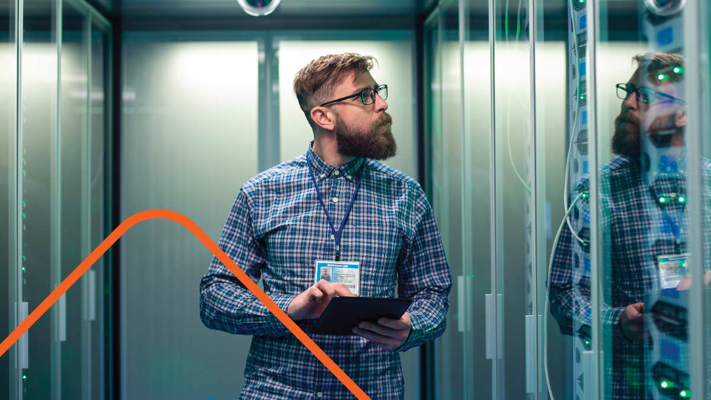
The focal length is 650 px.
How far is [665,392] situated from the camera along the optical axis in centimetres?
118

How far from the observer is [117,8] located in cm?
356

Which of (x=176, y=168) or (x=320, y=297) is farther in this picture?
(x=176, y=168)

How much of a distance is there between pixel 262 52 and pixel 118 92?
83 cm

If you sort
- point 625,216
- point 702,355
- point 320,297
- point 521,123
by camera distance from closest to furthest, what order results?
point 702,355 → point 625,216 → point 320,297 → point 521,123

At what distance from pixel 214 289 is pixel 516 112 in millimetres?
1094

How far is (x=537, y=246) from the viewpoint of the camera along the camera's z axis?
190cm

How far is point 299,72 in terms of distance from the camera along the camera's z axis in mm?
1994

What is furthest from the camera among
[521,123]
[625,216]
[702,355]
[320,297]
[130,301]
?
[130,301]

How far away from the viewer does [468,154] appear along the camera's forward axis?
2756mm

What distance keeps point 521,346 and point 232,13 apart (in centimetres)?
247

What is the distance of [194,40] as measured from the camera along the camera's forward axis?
367 centimetres

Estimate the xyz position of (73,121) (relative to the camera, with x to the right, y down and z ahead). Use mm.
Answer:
(-1377, -384, 3172)

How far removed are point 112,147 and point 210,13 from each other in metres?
0.92

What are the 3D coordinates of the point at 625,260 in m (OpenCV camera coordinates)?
(0.54, 0.12, 1.29)

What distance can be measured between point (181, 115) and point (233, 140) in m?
0.32

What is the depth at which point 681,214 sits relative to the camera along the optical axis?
109 cm

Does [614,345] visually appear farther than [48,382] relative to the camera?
No

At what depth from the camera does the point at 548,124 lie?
5.83 ft

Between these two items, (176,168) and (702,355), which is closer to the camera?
(702,355)

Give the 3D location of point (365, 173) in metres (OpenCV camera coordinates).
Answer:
(0.03, -0.08, 1.89)

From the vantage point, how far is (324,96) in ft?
6.26

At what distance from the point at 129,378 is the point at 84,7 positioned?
6.60ft
